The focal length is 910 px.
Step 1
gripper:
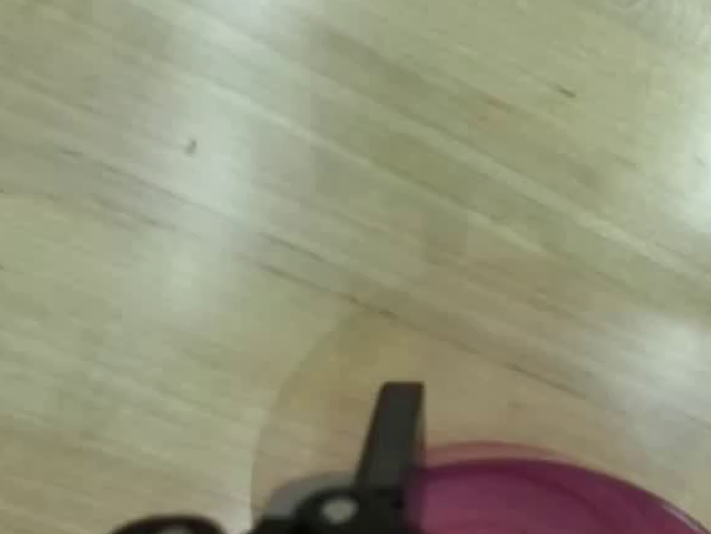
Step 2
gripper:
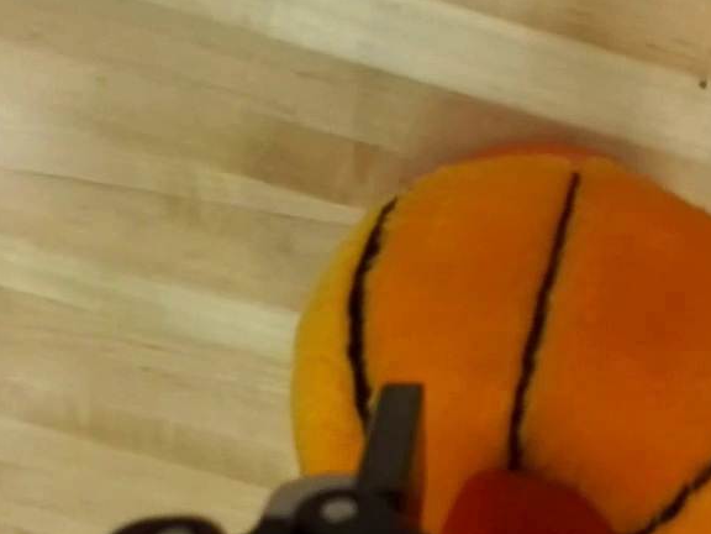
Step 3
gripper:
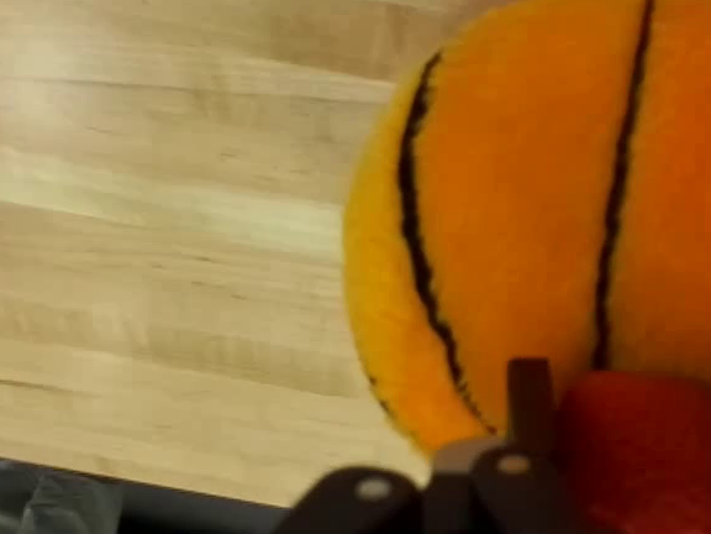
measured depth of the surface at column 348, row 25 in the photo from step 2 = 0.283 m
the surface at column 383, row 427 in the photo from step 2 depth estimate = 0.136 m
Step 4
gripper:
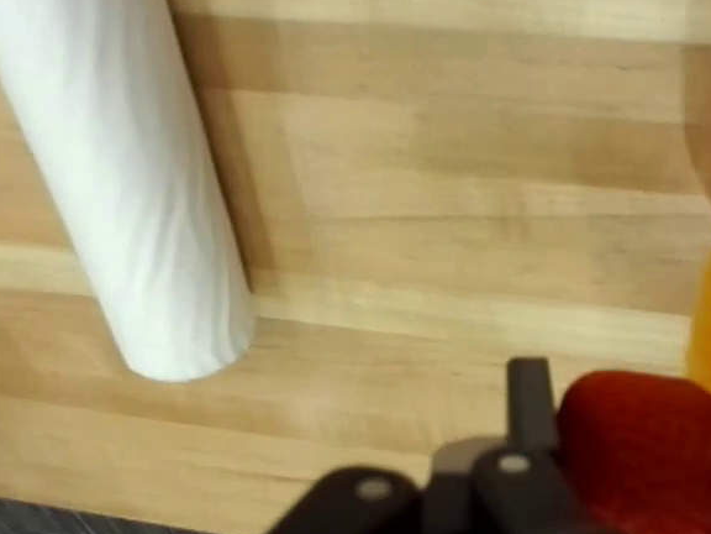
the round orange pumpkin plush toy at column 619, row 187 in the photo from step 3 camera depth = 0.162 m
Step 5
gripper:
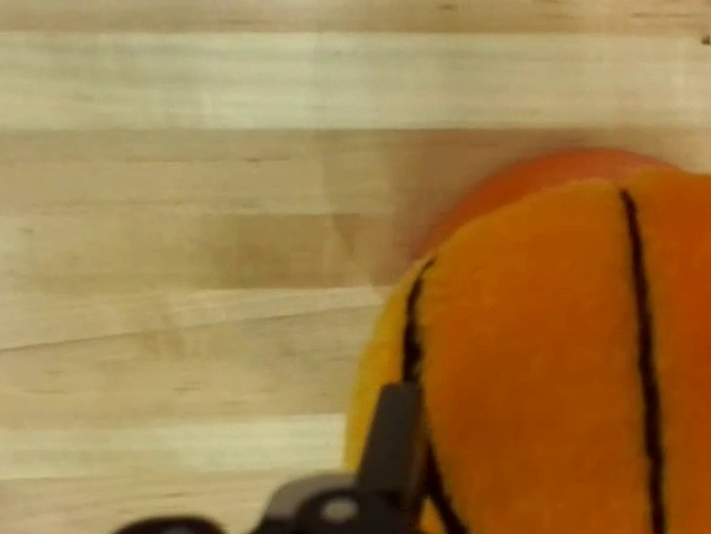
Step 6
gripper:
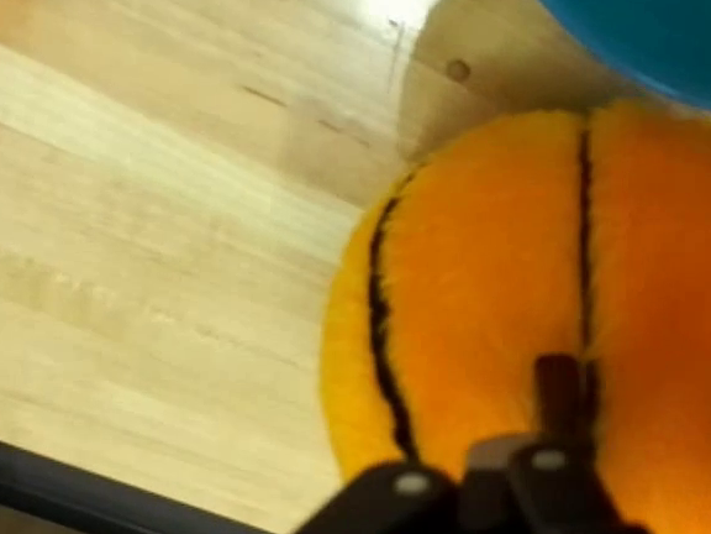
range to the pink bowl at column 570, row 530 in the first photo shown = 0.202 m
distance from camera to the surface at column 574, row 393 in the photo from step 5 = 0.151 m
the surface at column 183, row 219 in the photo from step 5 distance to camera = 0.268 m
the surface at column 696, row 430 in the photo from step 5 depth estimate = 0.143 m
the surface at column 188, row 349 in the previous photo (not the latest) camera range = 0.297 m
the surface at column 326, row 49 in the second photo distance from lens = 0.290 m
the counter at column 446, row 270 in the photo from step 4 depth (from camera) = 0.347 m
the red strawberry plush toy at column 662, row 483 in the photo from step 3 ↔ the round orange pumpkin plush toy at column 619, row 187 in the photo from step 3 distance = 0.056 m
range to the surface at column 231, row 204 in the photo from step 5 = 0.264 m
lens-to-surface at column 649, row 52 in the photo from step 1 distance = 0.188 m
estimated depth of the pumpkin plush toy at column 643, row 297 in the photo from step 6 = 0.160 m
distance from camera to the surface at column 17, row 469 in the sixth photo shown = 2.384 m
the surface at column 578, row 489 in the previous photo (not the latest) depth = 0.144 m
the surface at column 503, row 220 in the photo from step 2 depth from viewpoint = 0.205 m
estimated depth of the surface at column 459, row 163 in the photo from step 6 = 0.194 m
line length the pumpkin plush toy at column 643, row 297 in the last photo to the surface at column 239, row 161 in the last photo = 0.139 m
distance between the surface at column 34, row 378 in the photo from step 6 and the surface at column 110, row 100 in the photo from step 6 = 0.145 m
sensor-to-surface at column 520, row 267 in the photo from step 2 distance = 0.195 m
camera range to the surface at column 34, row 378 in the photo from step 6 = 0.364 m
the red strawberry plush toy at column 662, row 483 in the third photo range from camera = 0.134 m
